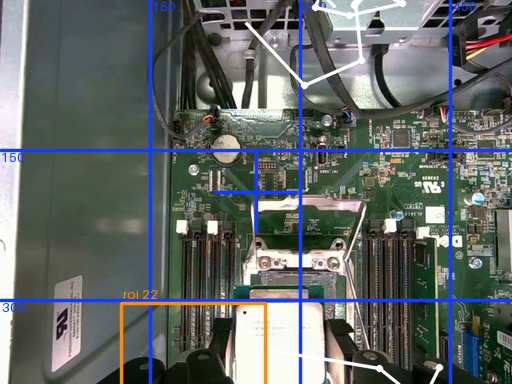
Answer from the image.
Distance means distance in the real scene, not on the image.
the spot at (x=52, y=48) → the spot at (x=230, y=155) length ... 13.5 centimetres.
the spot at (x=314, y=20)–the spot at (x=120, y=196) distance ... 12.9 centimetres.
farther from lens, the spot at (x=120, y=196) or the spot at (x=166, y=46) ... The spot at (x=166, y=46).
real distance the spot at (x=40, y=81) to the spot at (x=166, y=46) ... 13.4 centimetres.
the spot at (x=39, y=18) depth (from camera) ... 8.6 centimetres.
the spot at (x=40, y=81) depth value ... 8.7 centimetres.
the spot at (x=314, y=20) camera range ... 15.4 centimetres.
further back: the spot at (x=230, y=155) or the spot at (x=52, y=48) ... The spot at (x=230, y=155).
